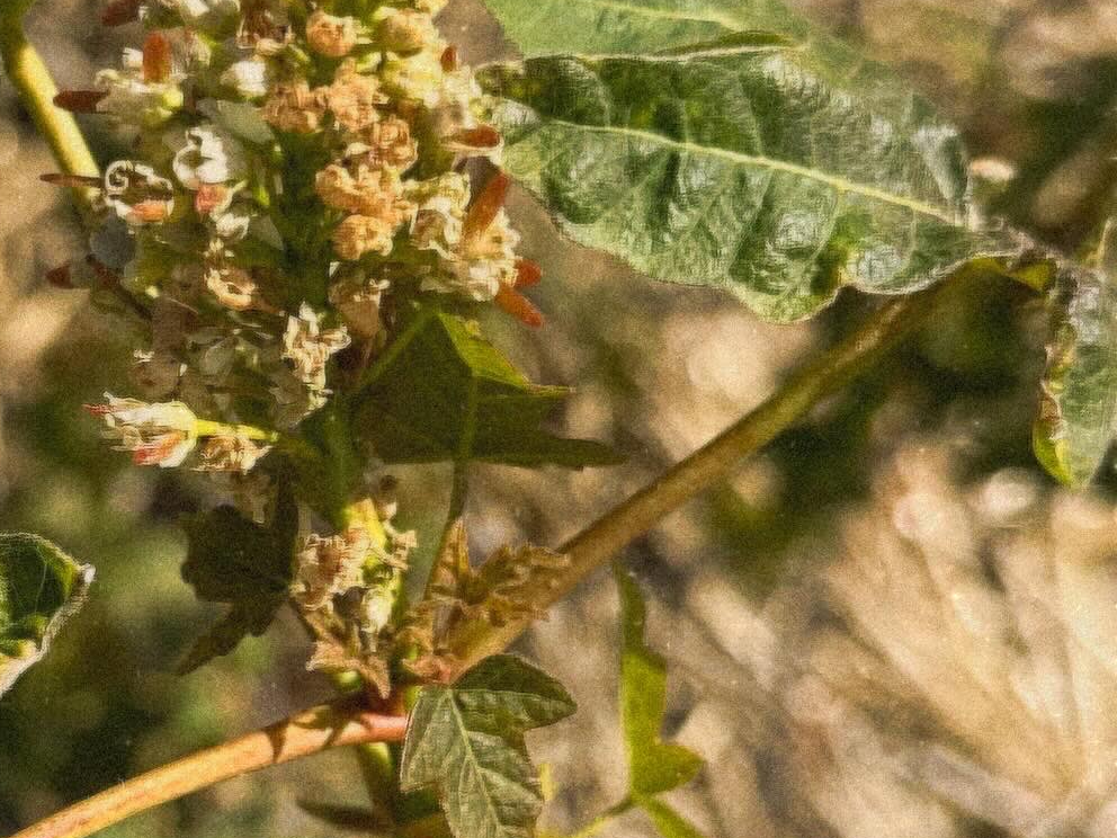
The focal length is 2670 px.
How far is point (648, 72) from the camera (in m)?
0.38
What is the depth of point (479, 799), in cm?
38.0
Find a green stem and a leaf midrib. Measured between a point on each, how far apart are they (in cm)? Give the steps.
Green stem: pixel (697, 473), depth ≈ 41.7 cm
Leaf midrib: pixel (744, 162), depth ≈ 38.4 cm
Difference across the image ≈ 4.4 cm
Depth difference = 41.7 - 38.4 = 3.3 cm
Total distance = √(difference across the image² + depth difference²) = √(4.4² + 3.3²) = 5.5 cm
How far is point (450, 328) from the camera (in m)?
0.39
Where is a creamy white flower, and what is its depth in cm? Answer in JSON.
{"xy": [151, 429], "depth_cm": 35.8}
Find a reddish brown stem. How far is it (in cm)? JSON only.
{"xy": [187, 783], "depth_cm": 38.4}
